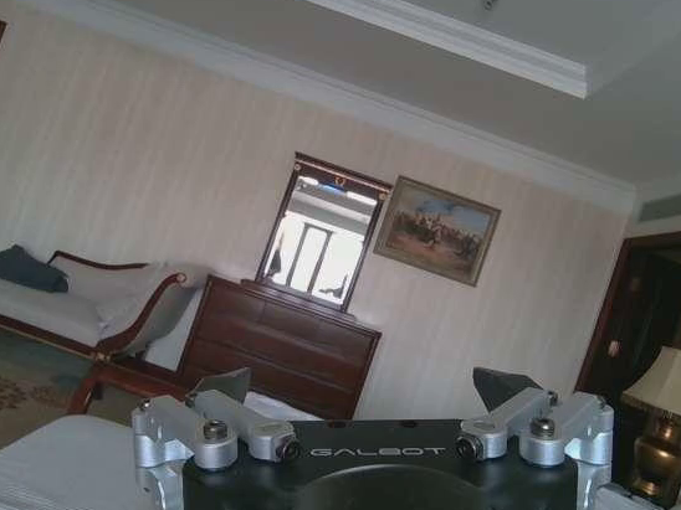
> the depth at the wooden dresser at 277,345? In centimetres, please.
Maybe 298.5 centimetres.
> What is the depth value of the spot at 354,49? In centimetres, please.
292.7 centimetres.
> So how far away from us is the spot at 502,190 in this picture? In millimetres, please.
Estimated at 3543 millimetres.
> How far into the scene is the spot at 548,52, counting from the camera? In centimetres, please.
254.7 centimetres from the camera.
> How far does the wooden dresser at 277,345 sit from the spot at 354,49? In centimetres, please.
About 184.0 centimetres, straight-line.
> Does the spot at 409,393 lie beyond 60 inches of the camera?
Yes
